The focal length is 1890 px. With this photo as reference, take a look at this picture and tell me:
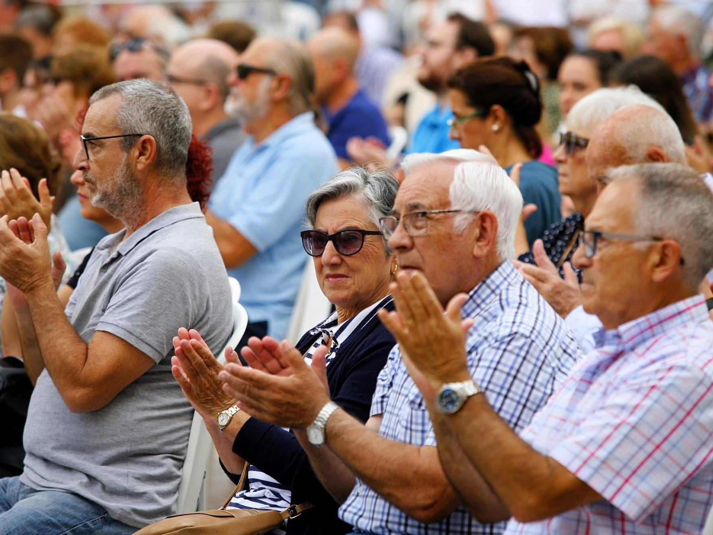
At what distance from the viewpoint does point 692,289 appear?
407 cm

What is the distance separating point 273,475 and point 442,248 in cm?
80

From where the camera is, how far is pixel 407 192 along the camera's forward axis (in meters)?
4.89

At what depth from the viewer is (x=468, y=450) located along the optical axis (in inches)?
151

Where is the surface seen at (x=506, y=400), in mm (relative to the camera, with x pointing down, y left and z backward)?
(303, -343, -4301)

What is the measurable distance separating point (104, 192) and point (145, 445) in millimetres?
993

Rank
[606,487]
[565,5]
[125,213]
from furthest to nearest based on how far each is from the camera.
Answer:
[565,5] > [125,213] > [606,487]

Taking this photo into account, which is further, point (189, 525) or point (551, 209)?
point (551, 209)

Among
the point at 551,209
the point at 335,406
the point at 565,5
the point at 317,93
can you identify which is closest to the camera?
the point at 335,406

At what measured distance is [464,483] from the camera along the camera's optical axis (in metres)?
4.07

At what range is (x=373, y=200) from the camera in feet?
18.7

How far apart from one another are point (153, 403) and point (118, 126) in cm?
102

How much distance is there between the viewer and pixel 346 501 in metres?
4.75

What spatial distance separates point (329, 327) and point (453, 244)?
121 cm

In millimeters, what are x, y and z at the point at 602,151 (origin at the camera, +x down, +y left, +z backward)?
(-420, -892, -6845)

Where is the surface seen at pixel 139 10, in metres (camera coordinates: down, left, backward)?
(-2.89, 2.44, -21.25)

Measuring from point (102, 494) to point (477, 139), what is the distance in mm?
3658

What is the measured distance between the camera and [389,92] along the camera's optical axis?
20.6 metres

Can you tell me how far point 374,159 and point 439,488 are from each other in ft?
24.5

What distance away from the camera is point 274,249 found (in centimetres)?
968

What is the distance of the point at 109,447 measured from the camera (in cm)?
581

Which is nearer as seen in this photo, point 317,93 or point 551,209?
point 551,209
